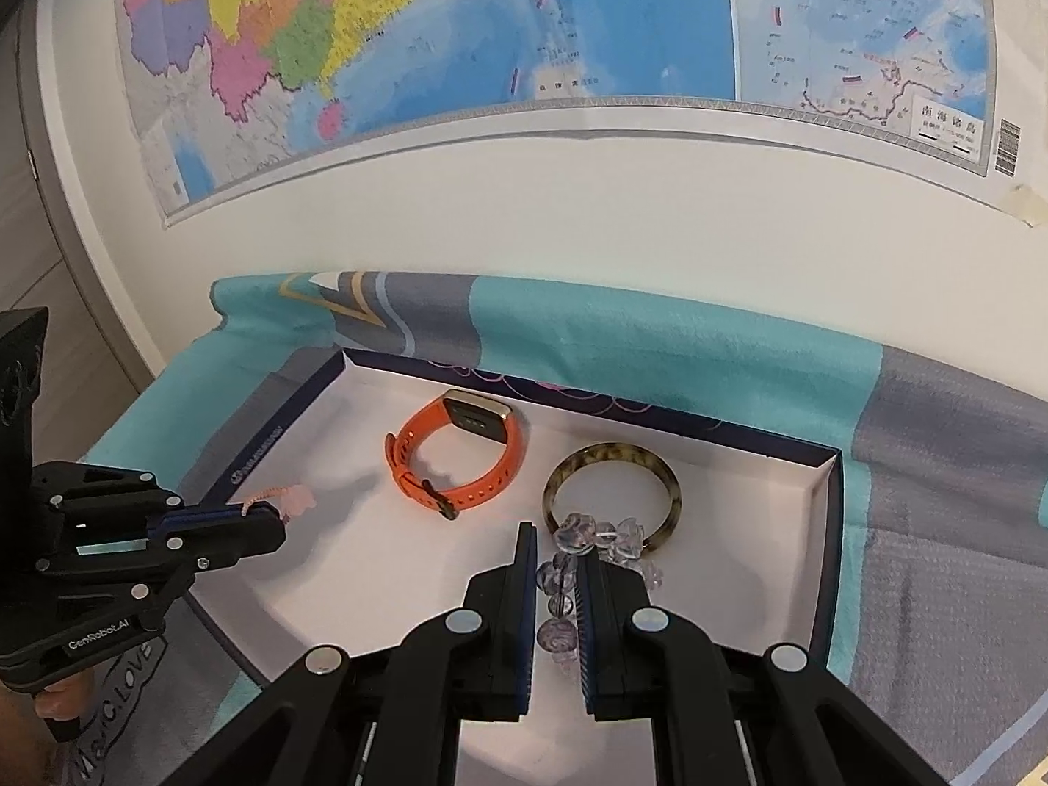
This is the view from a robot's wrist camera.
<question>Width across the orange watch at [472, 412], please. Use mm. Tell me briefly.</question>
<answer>Close to 65 millimeters.</answer>
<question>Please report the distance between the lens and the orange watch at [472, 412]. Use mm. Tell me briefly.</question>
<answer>The orange watch at [472, 412] sits about 228 millimeters away.</answer>
